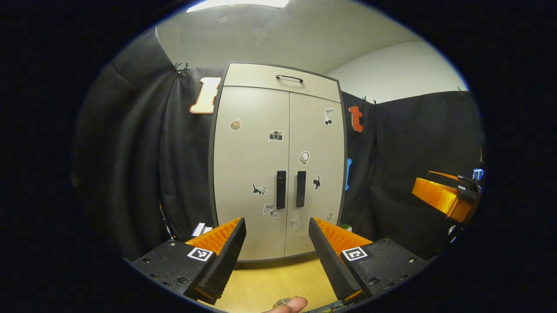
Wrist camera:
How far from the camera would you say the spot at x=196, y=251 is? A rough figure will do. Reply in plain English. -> Roughly 0.06 metres.
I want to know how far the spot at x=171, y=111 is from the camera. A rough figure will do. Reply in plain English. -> It's roughly 0.61 metres from the lens.
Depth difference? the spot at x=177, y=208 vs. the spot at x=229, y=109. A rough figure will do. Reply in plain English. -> My estimate is 0.23 metres.
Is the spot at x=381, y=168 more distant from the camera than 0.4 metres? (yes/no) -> Yes
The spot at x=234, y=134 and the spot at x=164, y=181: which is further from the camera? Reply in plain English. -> The more distant is the spot at x=164, y=181.
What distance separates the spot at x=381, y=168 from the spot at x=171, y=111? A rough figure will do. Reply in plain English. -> I'd say 1.62 metres.
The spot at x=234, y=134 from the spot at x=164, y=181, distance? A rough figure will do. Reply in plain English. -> Best guess: 0.60 metres.
